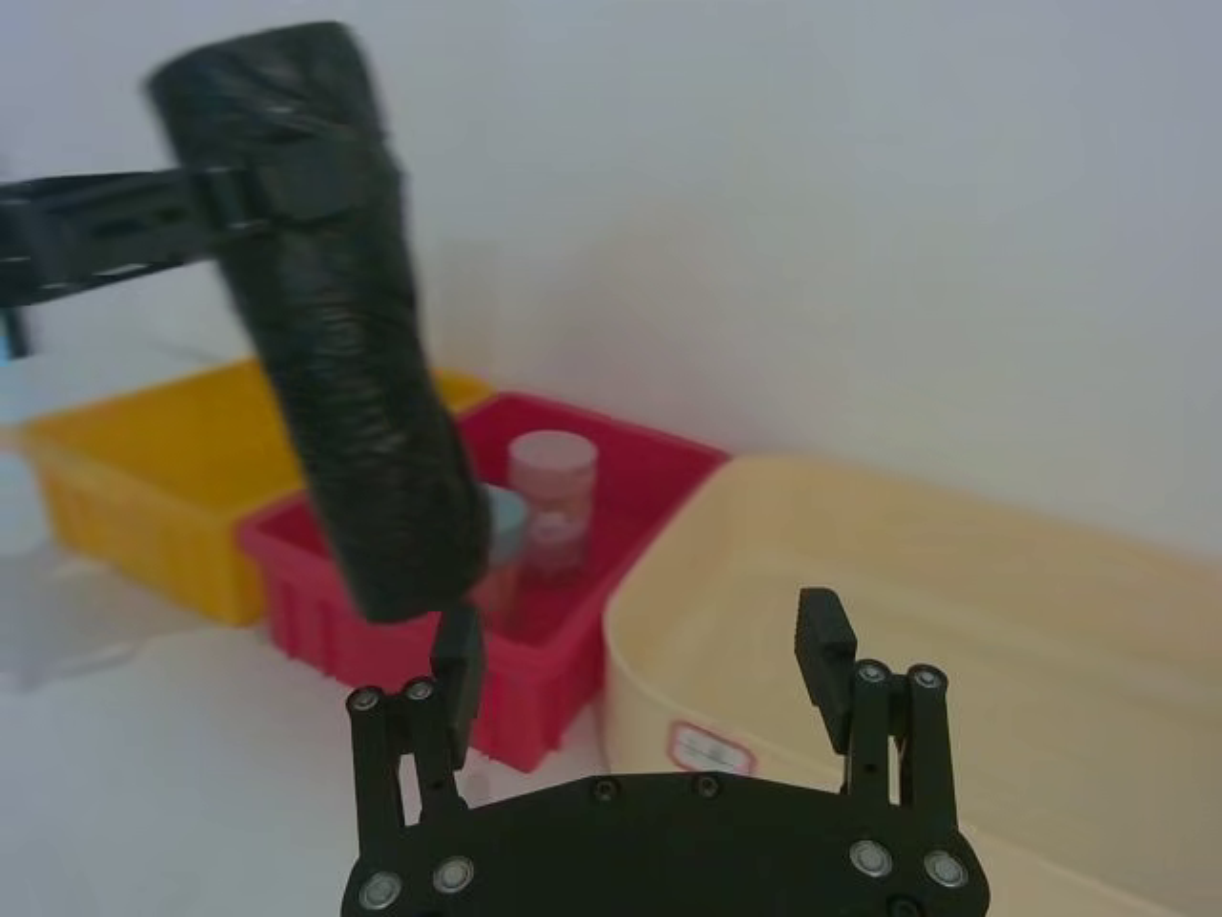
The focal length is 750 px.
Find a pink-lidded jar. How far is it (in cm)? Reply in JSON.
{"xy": [554, 463], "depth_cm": 41.2}
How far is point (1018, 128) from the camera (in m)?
0.375
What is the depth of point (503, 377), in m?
0.566
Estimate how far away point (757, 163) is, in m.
0.441
